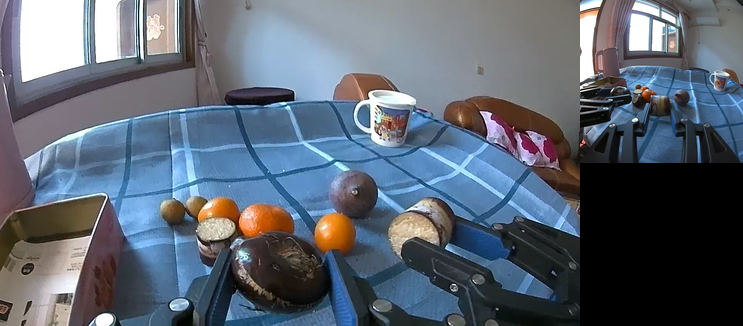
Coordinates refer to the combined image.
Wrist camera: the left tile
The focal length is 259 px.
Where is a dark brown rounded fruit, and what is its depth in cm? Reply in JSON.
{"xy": [279, 272], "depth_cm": 9.4}
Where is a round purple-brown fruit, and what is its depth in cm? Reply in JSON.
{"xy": [353, 192], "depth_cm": 23.0}
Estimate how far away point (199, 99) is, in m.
2.365
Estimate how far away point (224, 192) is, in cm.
30.2
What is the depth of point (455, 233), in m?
0.129
